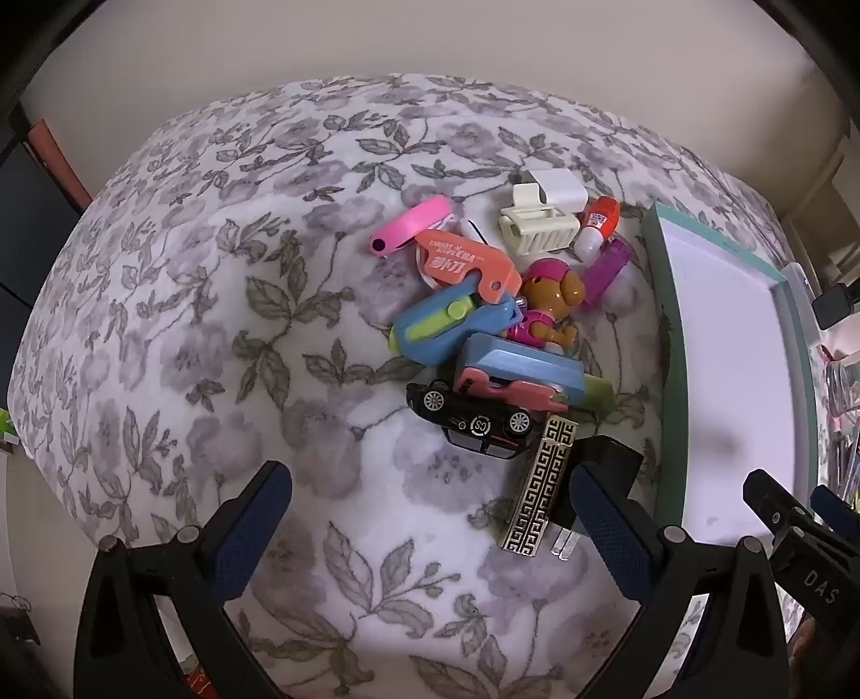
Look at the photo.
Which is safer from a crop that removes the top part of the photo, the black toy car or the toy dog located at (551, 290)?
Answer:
The black toy car.
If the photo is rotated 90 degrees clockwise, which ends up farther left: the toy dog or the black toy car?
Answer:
The black toy car.
